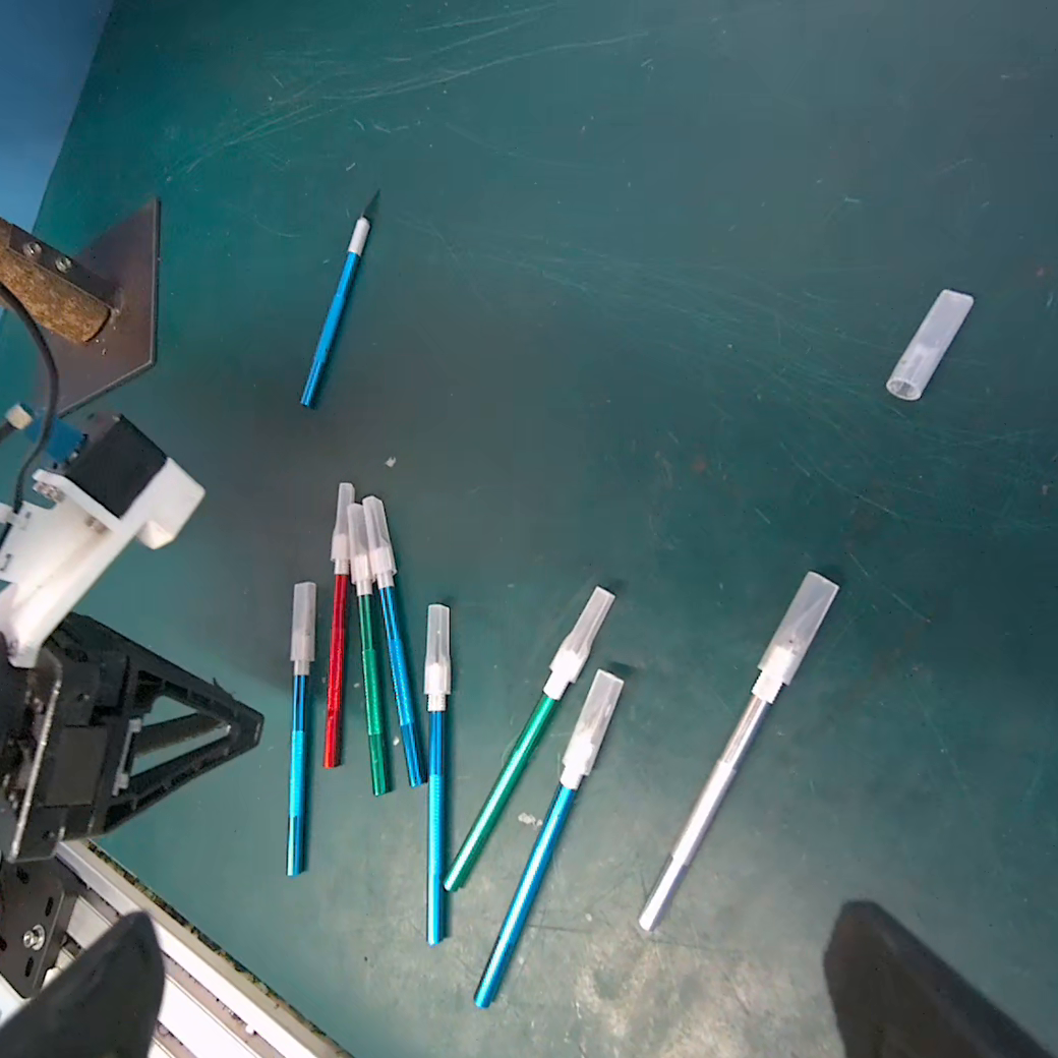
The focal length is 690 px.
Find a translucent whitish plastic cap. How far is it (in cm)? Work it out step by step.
Pixel: (809, 608)
Edges: (761, 699), (824, 578)
Size in pixels = sqrt((824 - 761)^2 + (699 - 578)^2) = 136 px
Actual size: about 5.0 cm
Distance from the camera = focal length * actual size / size in pixels = 690 * 5.0 / 136 = 25.4 cm
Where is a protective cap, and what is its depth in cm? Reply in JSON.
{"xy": [605, 689], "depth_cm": 29.3}
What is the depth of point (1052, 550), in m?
0.24
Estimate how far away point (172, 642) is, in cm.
43.4
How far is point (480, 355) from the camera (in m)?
0.37
